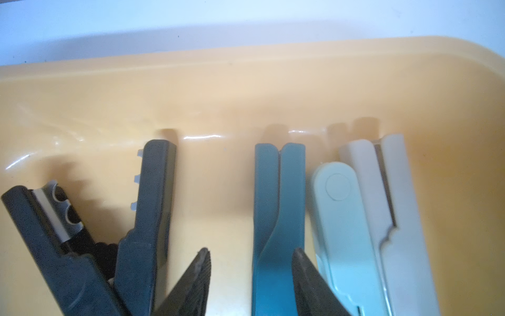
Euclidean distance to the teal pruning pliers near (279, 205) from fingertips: 1.3 in
